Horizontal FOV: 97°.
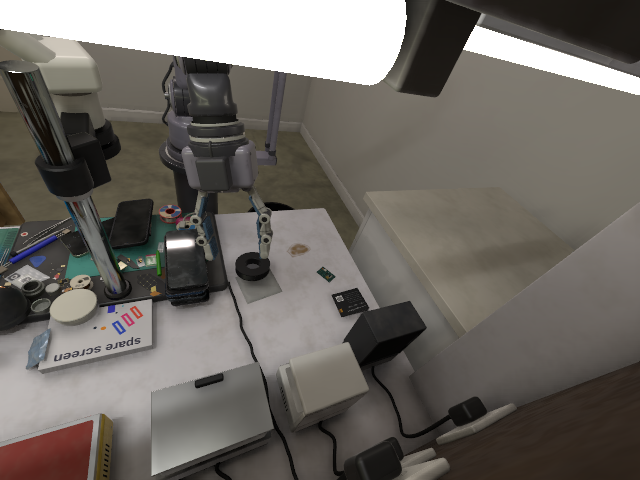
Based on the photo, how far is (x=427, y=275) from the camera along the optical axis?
654mm

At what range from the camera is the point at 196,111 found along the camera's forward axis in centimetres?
29.8

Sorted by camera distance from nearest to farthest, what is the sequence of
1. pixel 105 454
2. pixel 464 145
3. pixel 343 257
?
1. pixel 105 454
2. pixel 343 257
3. pixel 464 145

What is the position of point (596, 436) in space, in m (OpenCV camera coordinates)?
(0.130, 0.093, 0.133)

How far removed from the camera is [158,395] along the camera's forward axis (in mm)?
395

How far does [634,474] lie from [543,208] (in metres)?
1.211

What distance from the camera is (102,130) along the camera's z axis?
0.461 metres

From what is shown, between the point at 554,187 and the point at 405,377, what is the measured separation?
893 mm

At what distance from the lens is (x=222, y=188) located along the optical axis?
317mm

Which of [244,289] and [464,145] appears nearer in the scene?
[244,289]

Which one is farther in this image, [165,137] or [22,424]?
[165,137]

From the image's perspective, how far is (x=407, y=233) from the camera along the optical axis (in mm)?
745

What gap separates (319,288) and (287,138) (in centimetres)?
242.4

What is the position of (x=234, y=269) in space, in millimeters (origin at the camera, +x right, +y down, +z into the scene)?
(-212, 73, 700)

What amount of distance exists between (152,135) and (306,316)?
235.9 centimetres

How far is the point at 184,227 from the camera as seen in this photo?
2.233ft

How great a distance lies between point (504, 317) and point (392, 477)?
29.8 cm

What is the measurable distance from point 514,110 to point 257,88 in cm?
213.9

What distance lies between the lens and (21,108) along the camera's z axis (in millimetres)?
303

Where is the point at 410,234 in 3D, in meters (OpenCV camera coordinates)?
(0.239, -0.015, 0.745)

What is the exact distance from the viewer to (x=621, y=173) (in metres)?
0.844

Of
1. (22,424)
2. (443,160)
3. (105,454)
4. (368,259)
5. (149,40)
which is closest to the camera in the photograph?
(149,40)

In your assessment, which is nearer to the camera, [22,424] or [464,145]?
[22,424]
